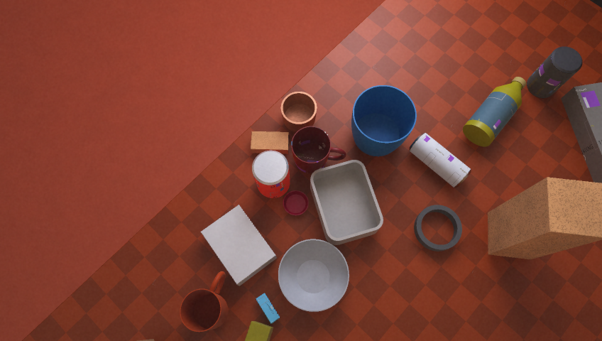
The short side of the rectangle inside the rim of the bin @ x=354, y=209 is 109 mm.
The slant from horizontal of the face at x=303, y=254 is 41 degrees.
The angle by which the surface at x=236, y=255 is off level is 0 degrees.
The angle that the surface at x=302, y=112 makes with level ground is 0 degrees.
